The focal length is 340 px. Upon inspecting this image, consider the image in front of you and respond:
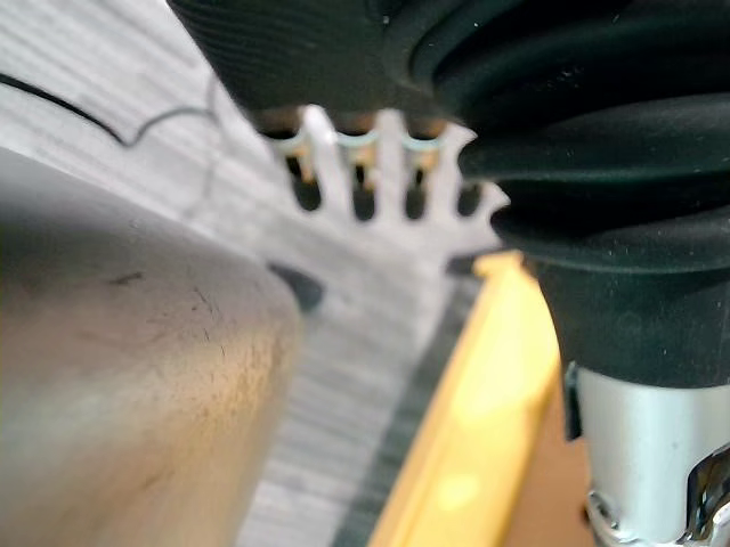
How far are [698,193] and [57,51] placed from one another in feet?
2.258

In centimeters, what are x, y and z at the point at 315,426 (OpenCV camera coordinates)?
(-9.9, 24.2, 58.1)

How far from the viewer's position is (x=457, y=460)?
1.489 ft

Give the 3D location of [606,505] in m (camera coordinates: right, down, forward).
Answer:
(0.042, 0.040, 0.061)

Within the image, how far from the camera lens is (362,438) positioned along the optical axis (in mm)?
611

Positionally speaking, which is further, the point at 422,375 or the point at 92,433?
the point at 422,375

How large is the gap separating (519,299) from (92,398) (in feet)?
1.671

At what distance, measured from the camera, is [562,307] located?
0.063 metres

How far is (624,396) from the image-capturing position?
5.7 cm

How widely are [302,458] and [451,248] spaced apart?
46.1 cm

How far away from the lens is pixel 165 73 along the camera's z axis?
49.9 centimetres

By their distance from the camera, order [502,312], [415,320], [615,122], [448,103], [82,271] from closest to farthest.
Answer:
1. [615,122]
2. [448,103]
3. [82,271]
4. [502,312]
5. [415,320]

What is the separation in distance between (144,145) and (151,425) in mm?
540

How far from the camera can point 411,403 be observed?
2.094 feet

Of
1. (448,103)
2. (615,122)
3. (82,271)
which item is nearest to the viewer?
(615,122)

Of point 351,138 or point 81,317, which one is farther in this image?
point 351,138

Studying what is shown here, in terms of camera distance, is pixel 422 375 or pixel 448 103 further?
pixel 422 375

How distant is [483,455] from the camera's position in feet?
1.535

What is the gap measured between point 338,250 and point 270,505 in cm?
43.0

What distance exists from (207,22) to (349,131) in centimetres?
6.9

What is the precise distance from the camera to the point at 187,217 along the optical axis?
1.674ft

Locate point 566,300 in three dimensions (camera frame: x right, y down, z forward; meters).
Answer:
(0.034, 0.003, 0.061)

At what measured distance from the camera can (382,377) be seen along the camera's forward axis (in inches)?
24.61
